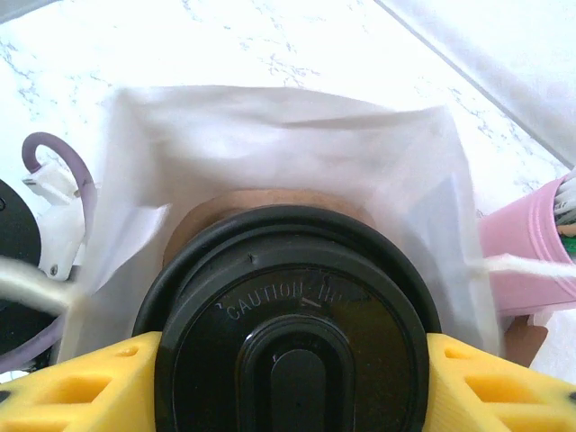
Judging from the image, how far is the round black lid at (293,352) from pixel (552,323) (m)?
~0.383m
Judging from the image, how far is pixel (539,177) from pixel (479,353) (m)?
~0.503m
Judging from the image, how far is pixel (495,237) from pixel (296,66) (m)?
~0.321m
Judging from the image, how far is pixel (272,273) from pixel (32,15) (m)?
~0.531m
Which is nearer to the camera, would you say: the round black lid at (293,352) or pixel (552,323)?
The round black lid at (293,352)
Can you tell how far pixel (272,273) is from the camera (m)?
~0.084m
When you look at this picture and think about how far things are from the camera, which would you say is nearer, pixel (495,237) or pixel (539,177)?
Pixel (495,237)
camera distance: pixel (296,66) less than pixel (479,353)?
Nope
